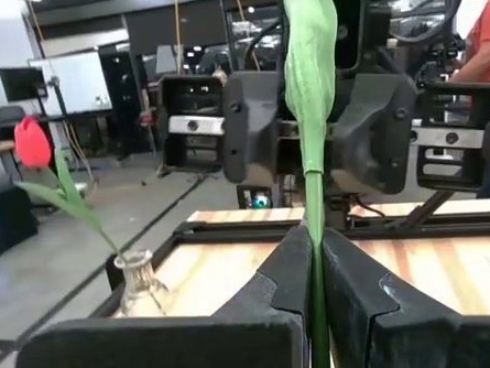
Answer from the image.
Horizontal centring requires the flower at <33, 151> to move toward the right.
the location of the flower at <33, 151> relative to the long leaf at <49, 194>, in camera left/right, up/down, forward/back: 0.0 centimetres left, 4.5 centimetres up and 2.4 centimetres back
